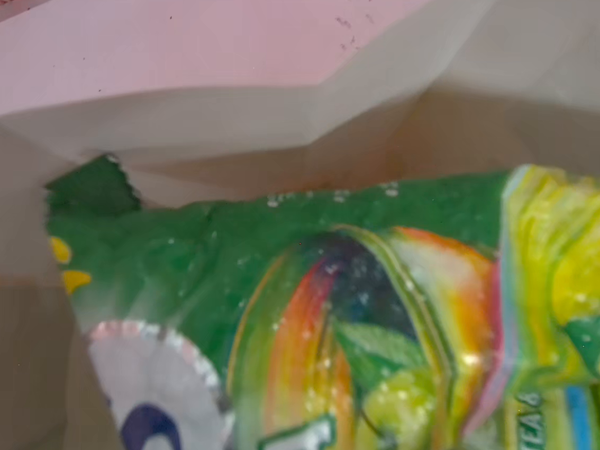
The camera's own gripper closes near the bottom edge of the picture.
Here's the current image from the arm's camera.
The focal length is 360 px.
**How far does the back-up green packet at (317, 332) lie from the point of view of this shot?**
Roughly 60 millimeters from the viewpoint.

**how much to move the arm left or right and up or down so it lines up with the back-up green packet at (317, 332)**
Move 6 millimeters to the right and 46 millimeters up to align with the back-up green packet at (317, 332).

